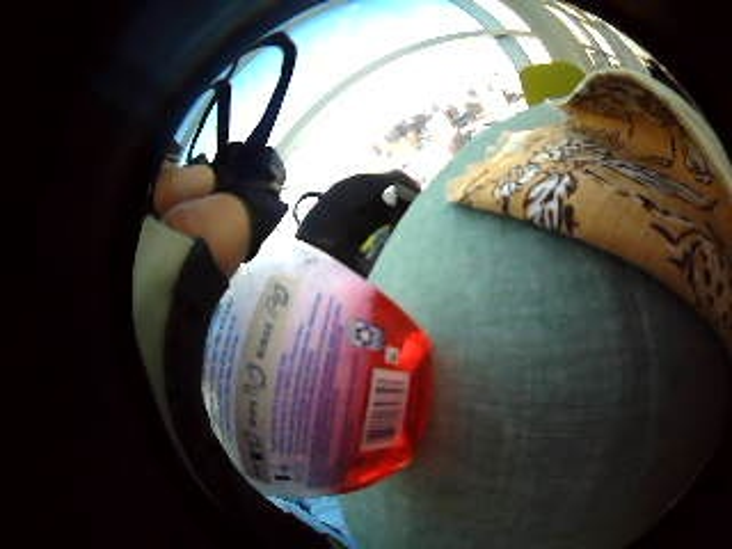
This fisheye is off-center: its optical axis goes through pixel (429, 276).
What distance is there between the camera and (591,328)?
0.03m
